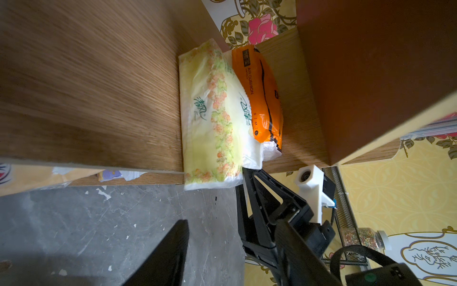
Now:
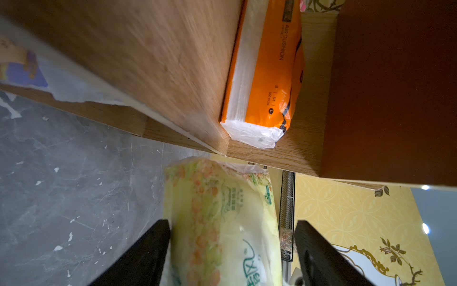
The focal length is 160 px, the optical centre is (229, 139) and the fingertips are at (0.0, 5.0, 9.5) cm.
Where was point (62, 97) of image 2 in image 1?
[129, 178]
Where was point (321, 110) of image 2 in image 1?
[311, 108]
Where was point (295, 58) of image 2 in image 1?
[264, 85]
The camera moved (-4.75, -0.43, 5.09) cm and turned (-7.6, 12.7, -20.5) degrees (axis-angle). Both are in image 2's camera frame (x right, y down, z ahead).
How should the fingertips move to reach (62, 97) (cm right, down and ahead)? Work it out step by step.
Match in image 1: (129, 178)
Lens distortion: small, but non-square pixels can throw off triangulation
Estimated depth ≈ 10.9 cm
Right of the camera ≈ -11.5 cm
Down from the camera ≈ -2.6 cm
From the fingertips = (right, down, depth) - fingertips = (-11.5, -2.6, 10.9) - (0.0, 5.0, 9.5) = (-11.5, -7.6, 1.4) cm
Is that point where the fingertips would close? no
